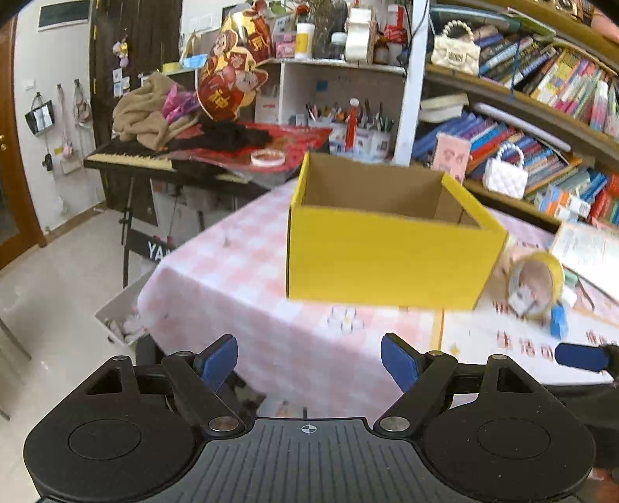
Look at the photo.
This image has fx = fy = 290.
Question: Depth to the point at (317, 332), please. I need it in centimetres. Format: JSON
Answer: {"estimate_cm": 29.8}

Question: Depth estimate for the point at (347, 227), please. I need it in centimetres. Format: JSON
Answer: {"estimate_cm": 27.8}

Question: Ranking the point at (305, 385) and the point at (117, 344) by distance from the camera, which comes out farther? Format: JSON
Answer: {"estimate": "point at (117, 344)"}

